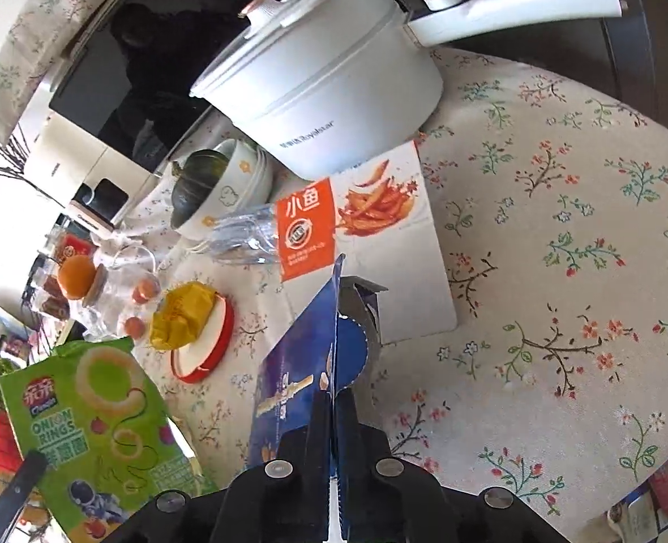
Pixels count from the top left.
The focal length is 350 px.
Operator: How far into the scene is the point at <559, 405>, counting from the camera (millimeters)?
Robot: 147 millimeters.
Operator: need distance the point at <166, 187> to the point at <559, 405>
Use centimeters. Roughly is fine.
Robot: 65 centimeters.
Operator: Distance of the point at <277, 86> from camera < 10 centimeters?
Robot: No.
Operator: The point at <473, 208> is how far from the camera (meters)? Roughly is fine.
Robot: 0.25 meters.
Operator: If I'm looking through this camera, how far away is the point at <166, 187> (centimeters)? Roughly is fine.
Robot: 58 centimeters.
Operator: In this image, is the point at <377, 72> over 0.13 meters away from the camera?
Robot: Yes.
